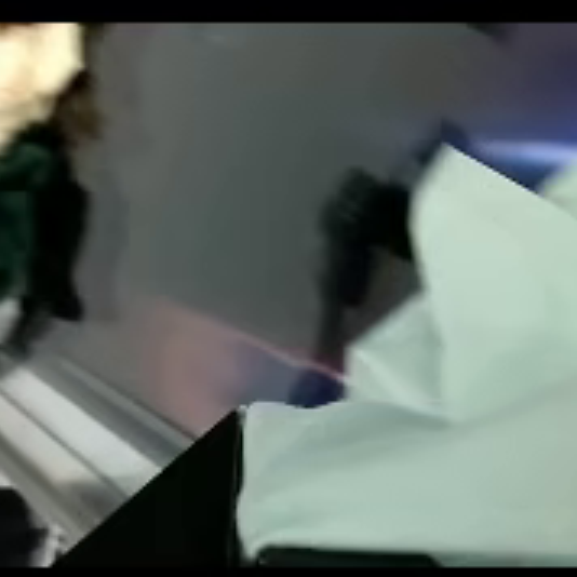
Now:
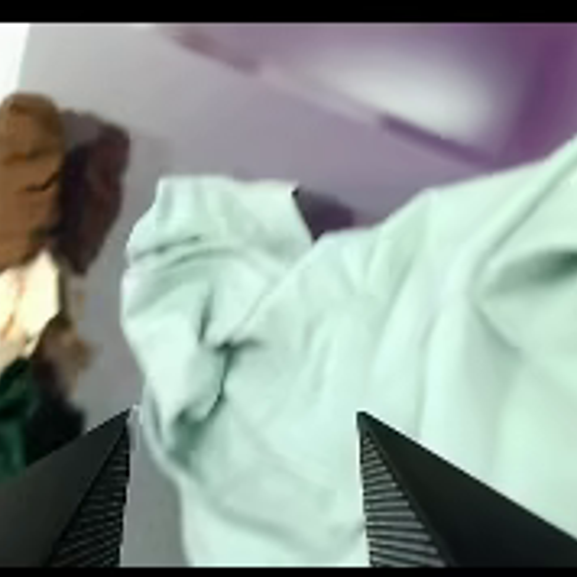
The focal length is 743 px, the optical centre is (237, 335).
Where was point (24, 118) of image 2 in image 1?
out of view
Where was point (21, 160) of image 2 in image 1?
out of view
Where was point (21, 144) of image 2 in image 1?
out of view
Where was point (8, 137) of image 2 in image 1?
out of view
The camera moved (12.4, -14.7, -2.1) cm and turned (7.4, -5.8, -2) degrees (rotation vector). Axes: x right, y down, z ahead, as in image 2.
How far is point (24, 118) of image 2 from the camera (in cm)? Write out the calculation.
Same point in image 1: out of view, so can't triangulate
Estimated depth ≈ 82.3 cm
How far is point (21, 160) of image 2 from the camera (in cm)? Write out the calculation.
Same point in image 1: out of view, so can't triangulate
Estimated depth ≈ 81.4 cm
